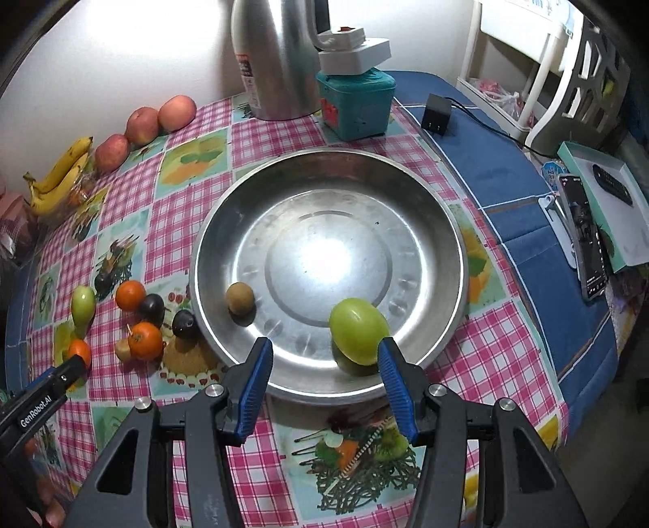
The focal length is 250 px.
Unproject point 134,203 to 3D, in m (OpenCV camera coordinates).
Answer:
(-0.279, -0.111, 0.276)

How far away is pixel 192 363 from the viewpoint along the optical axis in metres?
0.20

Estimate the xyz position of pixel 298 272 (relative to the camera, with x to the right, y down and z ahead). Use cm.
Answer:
(-2.2, -0.6, 22.2)

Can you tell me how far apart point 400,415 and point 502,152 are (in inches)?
16.29

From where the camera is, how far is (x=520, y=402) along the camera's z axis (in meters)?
0.15

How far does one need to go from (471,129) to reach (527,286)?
0.27m

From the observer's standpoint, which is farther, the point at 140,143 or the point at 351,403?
the point at 140,143

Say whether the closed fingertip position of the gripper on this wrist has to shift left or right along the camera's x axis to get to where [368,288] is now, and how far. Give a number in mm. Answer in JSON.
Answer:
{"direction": "right", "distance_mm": 38}

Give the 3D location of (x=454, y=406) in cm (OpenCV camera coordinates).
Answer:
(4.1, 4.0, 6.3)

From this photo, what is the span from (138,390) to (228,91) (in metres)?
0.52

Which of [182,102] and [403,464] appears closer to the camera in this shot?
[403,464]

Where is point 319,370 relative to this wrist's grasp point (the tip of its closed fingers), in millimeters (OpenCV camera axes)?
(-4, 35, 56)

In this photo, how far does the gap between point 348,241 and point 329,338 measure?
3.60 inches

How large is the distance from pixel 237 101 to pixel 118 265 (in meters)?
0.35

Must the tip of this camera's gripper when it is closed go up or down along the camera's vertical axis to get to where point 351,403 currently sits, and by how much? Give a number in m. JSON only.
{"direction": "down", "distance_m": 0.045}

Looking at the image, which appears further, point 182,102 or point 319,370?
point 182,102

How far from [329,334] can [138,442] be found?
165 mm

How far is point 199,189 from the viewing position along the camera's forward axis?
0.27 metres

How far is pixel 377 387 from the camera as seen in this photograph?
15.2 centimetres

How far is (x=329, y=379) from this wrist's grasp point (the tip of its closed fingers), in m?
0.06

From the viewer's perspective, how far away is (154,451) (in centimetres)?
4.7

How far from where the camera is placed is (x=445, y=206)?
202 millimetres

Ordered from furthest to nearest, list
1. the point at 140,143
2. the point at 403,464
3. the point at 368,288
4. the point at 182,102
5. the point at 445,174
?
the point at 140,143, the point at 182,102, the point at 445,174, the point at 368,288, the point at 403,464

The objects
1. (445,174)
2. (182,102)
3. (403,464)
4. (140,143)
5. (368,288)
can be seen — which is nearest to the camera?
(403,464)

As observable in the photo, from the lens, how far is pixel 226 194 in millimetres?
220

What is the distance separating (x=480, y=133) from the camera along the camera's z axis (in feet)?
0.97

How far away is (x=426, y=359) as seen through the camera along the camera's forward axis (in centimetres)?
15.6
